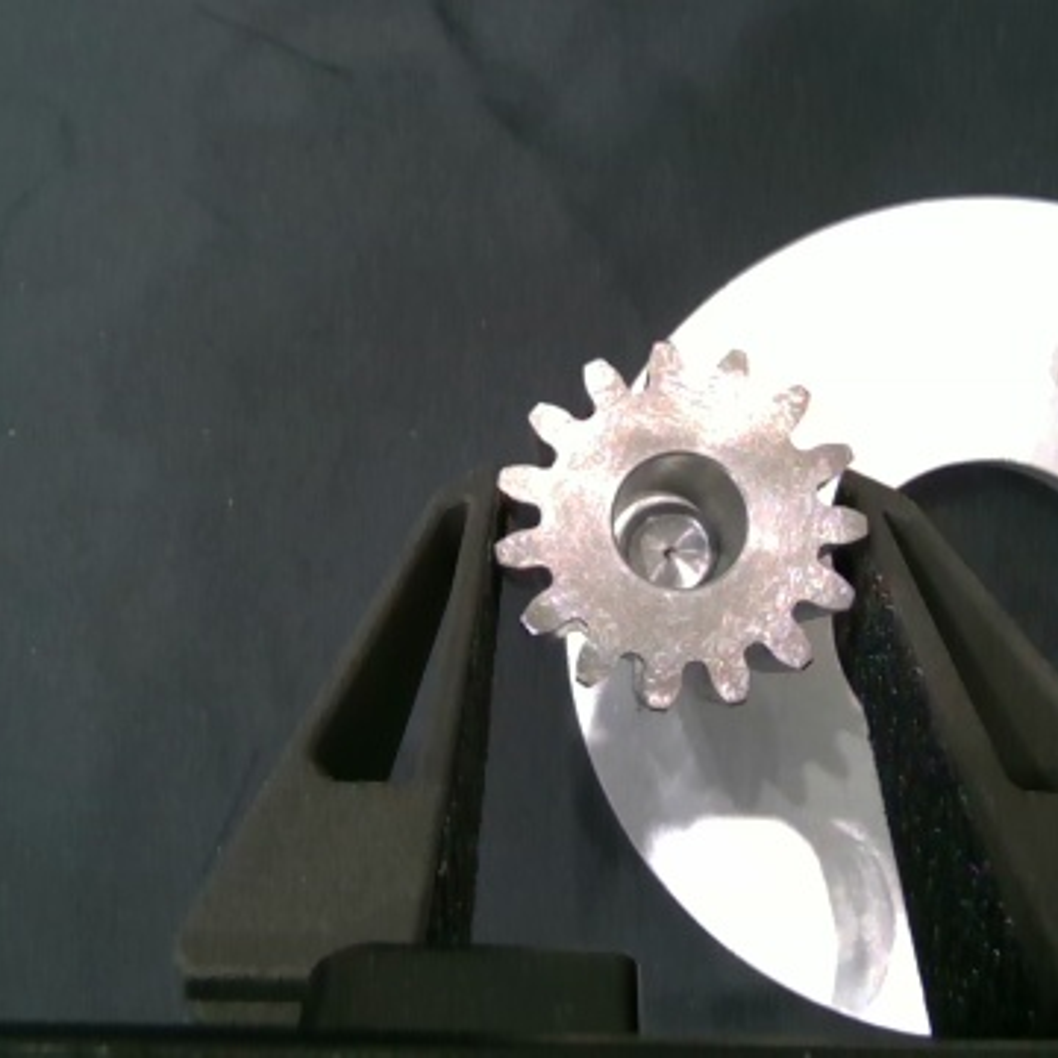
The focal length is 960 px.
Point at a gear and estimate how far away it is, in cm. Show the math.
Location: (683, 533)
Edge pixels: (674, 698), (689, 367)
Apparent size = √((689 − 674)² + (698 − 367)²) = 331 px
True size ≈ 3.6 cm
Depth = focal length × true size / apparent size = 960 × 3.6 / 331 = 10.4 cm
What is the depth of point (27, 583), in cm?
17.0
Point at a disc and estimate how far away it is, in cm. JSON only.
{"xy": [912, 312], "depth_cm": 15.7}
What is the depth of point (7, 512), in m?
0.171
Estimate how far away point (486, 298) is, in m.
0.169
